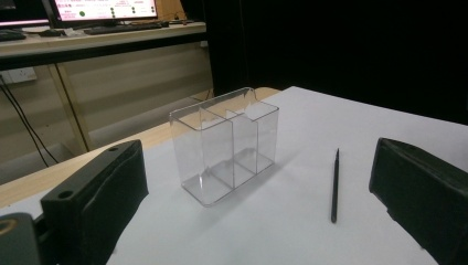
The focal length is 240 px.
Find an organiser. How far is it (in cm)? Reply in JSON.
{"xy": [226, 144], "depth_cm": 25.9}
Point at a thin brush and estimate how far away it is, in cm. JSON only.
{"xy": [334, 184], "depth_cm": 29.8}
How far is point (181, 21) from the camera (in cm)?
178.8
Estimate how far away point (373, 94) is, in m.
0.897
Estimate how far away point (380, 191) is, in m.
0.084
